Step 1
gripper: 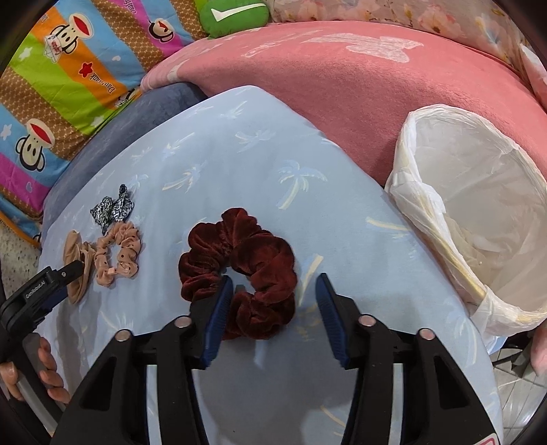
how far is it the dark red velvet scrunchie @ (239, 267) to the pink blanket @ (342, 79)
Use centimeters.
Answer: 30.0 cm
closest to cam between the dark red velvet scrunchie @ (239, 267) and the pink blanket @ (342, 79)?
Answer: the dark red velvet scrunchie
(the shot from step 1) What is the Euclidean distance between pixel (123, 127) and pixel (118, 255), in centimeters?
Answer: 57.5 cm
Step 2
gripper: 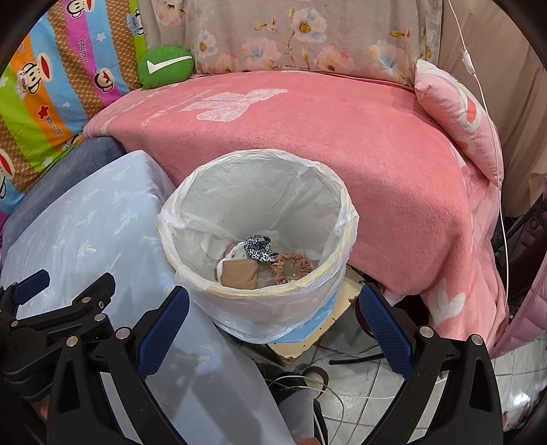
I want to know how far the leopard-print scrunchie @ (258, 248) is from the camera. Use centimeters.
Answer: 40.5 cm
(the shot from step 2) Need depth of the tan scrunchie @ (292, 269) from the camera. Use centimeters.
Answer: 37.2 cm
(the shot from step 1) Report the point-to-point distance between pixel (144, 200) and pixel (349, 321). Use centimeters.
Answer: 23.2 cm
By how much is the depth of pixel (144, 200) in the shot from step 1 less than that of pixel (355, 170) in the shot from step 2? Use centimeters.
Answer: 7.3 cm
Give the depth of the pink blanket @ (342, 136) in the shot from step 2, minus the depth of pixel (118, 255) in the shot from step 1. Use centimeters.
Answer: 16.6 cm
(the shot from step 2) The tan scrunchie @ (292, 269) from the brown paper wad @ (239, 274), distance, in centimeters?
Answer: 9.5 cm
